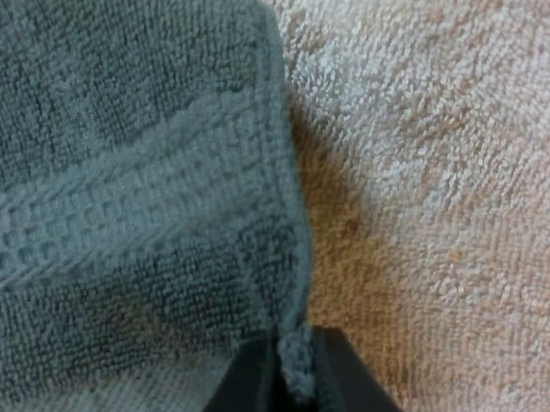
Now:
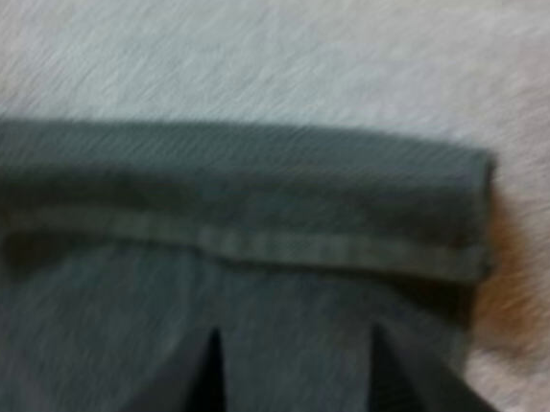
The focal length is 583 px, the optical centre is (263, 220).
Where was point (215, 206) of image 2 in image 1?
out of view
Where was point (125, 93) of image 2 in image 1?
out of view
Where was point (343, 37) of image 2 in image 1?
out of view
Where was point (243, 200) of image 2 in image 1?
out of view
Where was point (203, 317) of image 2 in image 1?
out of view
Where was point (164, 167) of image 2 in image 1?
out of view
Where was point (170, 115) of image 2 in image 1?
out of view
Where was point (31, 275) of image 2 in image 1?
out of view
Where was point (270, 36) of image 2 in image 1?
out of view
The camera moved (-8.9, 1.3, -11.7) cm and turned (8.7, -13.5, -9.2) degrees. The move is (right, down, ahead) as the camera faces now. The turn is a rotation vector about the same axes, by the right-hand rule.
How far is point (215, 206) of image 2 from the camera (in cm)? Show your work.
In image 1: out of view, so can't triangulate
Estimated depth ≈ 31.0 cm
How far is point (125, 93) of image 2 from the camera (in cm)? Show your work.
In image 1: out of view, so can't triangulate
Estimated depth ≈ 36.2 cm
